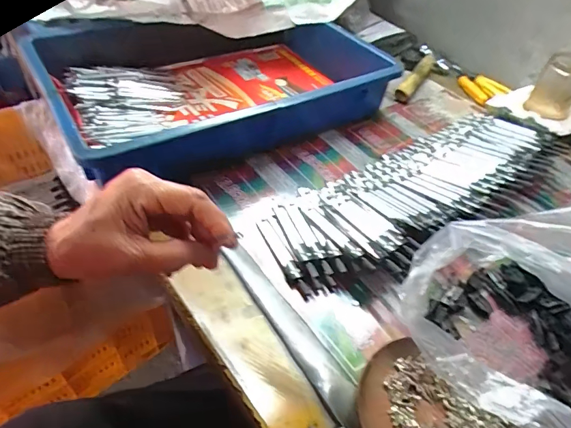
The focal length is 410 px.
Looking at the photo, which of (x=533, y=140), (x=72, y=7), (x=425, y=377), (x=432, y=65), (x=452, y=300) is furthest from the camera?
(x=432, y=65)

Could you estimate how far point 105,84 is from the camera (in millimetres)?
546

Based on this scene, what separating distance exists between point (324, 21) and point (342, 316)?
1.535 feet

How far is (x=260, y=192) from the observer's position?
1.564 ft

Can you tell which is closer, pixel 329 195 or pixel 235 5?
pixel 329 195

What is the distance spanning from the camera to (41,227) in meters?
0.27

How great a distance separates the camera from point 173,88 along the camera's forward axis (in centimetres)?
58.3

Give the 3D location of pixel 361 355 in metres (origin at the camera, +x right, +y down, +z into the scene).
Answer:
(0.063, 0.118, 0.340)

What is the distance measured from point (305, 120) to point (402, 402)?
1.097 ft

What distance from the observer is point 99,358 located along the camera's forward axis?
85.2 centimetres

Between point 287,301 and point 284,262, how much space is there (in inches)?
1.64

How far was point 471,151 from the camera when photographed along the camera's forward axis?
1.658ft

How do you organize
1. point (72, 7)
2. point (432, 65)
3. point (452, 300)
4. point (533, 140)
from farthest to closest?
point (432, 65), point (72, 7), point (533, 140), point (452, 300)

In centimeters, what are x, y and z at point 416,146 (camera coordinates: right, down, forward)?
(17.0, -8.7, 53.2)

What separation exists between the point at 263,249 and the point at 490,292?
22.4 cm

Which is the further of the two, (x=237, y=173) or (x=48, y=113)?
(x=48, y=113)

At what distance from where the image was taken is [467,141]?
529mm

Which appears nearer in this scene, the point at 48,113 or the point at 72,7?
the point at 72,7

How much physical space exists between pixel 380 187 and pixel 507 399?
0.23 metres

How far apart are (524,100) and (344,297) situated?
1.499 feet

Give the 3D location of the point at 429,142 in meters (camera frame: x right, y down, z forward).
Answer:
(0.191, -0.096, 0.544)

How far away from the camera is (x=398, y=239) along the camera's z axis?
1.262 ft

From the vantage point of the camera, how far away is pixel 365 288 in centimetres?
39.6
